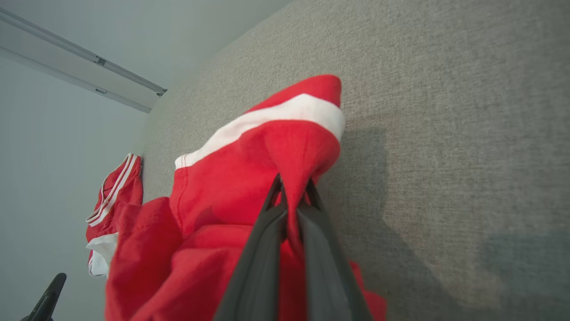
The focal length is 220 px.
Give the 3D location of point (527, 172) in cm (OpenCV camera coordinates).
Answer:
(10.2, 0.6, 8.8)

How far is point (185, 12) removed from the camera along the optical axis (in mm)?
573

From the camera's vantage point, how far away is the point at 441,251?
100 millimetres

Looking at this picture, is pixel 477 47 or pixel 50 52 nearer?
pixel 477 47

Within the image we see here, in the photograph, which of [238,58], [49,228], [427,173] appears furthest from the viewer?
[49,228]

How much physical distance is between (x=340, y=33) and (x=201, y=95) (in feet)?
0.758

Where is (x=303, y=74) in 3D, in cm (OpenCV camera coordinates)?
(1.7, -7.4, 19.2)

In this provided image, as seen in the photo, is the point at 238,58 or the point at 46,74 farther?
the point at 46,74

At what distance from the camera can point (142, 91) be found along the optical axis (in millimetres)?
905

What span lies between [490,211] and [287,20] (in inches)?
9.64

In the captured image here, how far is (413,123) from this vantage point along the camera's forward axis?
0.122 m

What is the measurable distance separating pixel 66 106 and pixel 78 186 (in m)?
0.273

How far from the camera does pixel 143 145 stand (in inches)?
18.50

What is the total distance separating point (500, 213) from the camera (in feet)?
0.297

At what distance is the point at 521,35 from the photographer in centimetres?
10.1

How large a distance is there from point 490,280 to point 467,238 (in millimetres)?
18

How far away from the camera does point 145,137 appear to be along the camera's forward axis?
0.473 metres

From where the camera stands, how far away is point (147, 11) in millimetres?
579

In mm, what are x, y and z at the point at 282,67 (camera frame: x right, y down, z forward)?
(-2, -91, 217)

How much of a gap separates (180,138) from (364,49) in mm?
282

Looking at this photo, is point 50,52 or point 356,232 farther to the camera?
point 50,52

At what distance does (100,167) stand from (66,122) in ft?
0.592

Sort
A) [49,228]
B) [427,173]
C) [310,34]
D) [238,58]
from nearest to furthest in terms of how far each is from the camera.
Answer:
[427,173] → [310,34] → [238,58] → [49,228]
